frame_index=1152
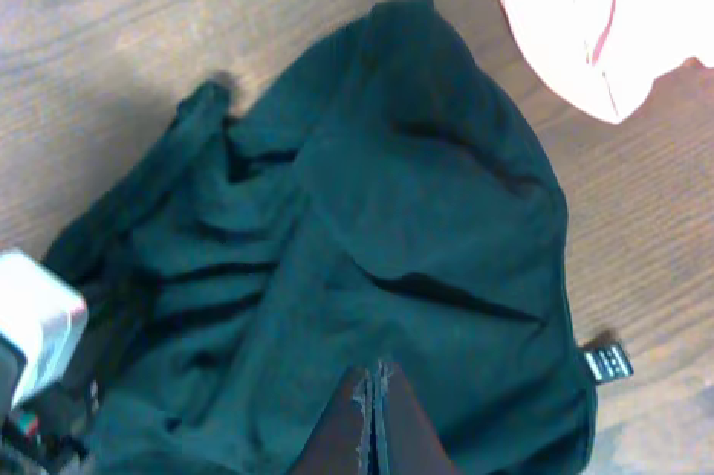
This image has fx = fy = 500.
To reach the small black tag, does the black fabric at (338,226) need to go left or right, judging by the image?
right
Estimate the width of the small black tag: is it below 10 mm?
no
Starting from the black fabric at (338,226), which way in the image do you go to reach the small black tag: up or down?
down
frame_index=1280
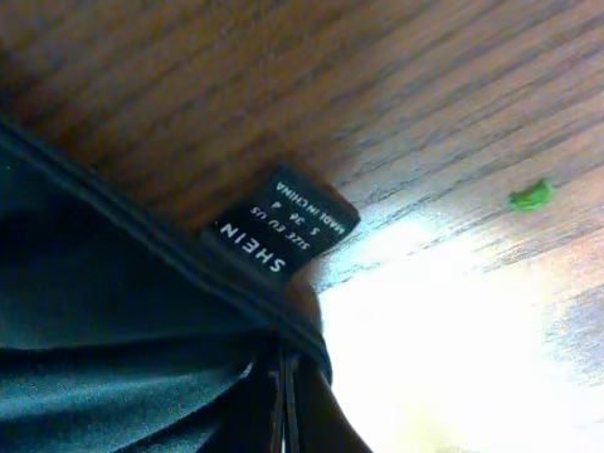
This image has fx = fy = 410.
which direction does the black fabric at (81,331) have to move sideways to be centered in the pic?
right
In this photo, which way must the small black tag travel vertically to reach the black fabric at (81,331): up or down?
down
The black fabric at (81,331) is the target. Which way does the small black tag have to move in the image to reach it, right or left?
left
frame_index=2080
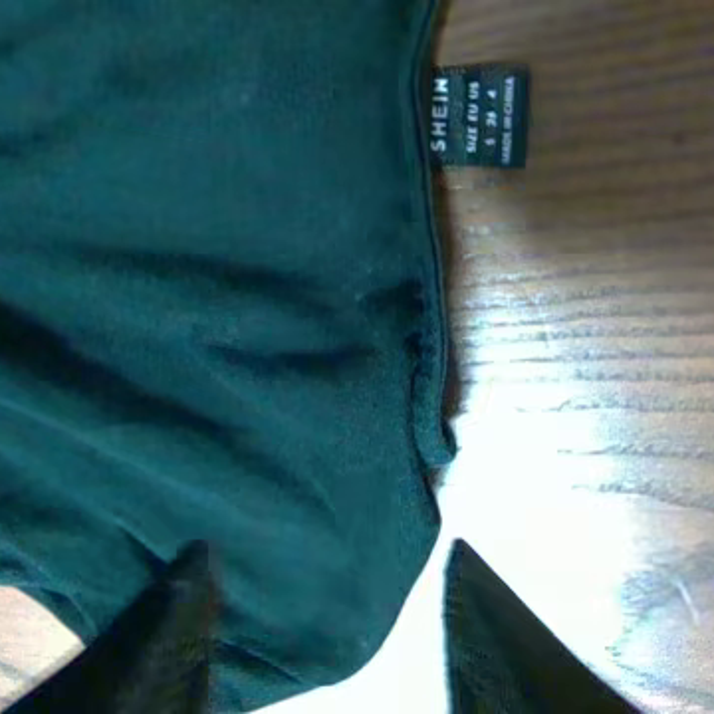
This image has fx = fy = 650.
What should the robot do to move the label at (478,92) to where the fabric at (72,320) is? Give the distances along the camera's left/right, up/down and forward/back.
105 mm left, 47 mm down, 44 mm forward
